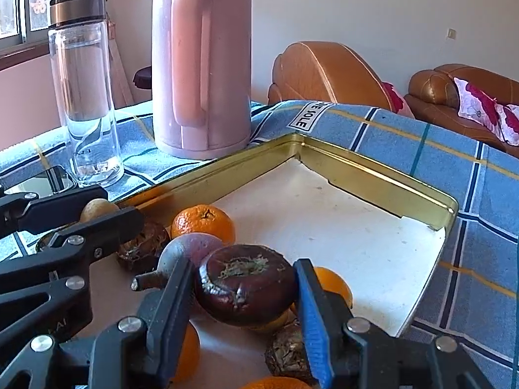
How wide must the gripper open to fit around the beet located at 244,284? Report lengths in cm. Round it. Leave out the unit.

4

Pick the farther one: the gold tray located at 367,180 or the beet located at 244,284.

gold tray

